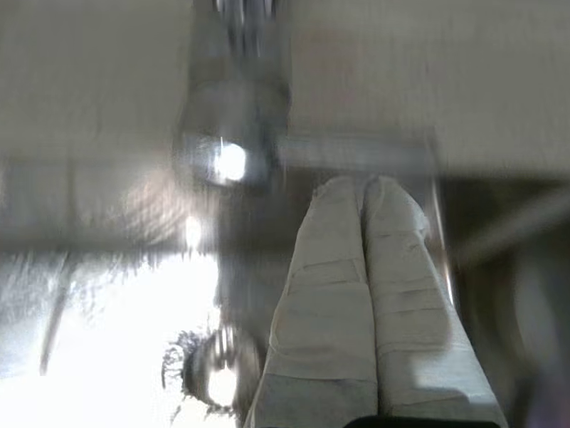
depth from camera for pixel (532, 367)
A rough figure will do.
Along the camera's viewing axis, pixel (532, 367) is 0.38 meters out.

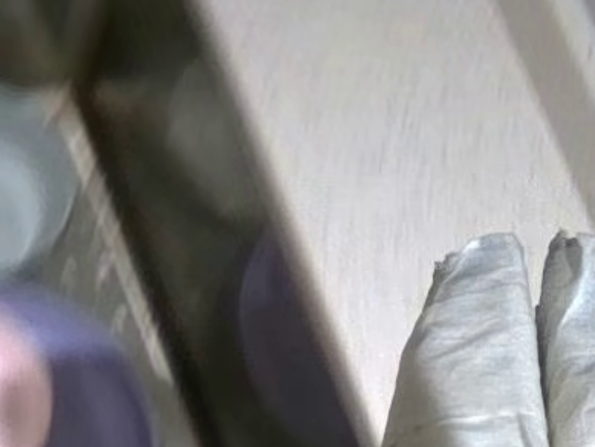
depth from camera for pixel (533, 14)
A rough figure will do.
Along the camera's viewing axis, pixel (533, 14) is 0.53 meters out.

